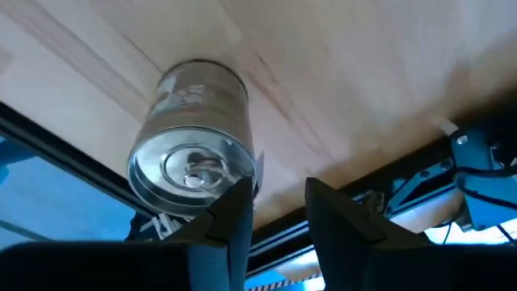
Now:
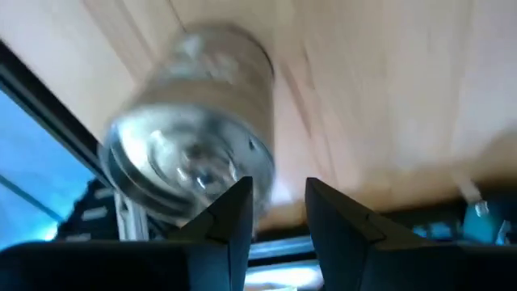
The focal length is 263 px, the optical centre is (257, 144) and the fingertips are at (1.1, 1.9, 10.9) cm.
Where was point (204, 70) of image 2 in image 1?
[179, 100]
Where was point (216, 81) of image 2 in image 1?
[189, 105]
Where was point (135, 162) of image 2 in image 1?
[153, 180]
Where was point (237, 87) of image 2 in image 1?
[208, 104]
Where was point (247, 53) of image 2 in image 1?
[211, 76]
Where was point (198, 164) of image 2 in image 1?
[199, 169]
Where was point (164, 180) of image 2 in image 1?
[178, 186]
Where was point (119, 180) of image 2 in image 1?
[147, 197]
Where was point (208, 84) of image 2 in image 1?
[184, 110]
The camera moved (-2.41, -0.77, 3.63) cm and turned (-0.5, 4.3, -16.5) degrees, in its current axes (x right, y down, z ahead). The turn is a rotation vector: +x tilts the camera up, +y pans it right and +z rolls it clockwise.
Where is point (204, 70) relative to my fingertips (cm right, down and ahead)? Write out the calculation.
In image 1: (179, 100)
Lens distortion: small
With the camera's turn undone = (179, 100) rotated by (0.5, -4.3, 16.5) degrees = (174, 73)
Disparity in x = 174 − 204 = -30 px
Pixels from centre = 174 − 257 = -83 px
Depth = (focal length × move right − pixels from centre × move ahead) ÷ disparity = (263 × (-2.41) − (-83) × 3.63) ÷ (-30) = (-633.83 − (-301.29)) ÷ (-30) = -332.54 ÷ (-30) = 11.1 cm
Right of the camera = (x − centre x) × depth ÷ focal length = (204 − 257) × 11.1 ÷ 263 = -2.2 cm
Down from the camera = (y − centre y) × depth ÷ focal length = (70 − 144) × 11.1 ÷ 263 = -3.1 cm
Offset = (right, down, depth) − fingertips = (-2.2, -3.1, 11.1) − (1.1, 1.9, 10.9) = (-3.3, -5.0, 0.2) cm
Is that point where the fingertips would close? no
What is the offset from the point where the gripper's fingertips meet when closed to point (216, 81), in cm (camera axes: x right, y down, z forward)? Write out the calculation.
In image 1: (189, 105)
Lens distortion: small
With the camera's turn undone = (189, 105) rotated by (0.5, -4.3, 16.5) degrees = (182, 81)
Disparity in x = 182 − 216 = -34 px
Pixels from centre = 182 − 257 = -75 px
Depth = (focal length × move right − pixels from centre × move ahead) ÷ disparity = (263 × (-2.41) − (-75) × 3.63) ÷ (-34) = (-633.83 − (-272.25)) ÷ (-34) = -361.58 ÷ (-34) = 10.6 cm
Right of the camera = (x − centre x) × depth ÷ focal length = (216 − 257) × 10.6 ÷ 263 = -1.7 cm
Down from the camera = (y − centre y) × depth ÷ focal length = (81 − 144) × 10.6 ÷ 263 = -2.5 cm
Offset = (right, down, depth) − fingertips = (-1.7, -2.5, 10.6) − (1.1, 1.9, 10.9) = (-2.8, -4.4, -0.3) cm
Is that point where the fingertips would close? no
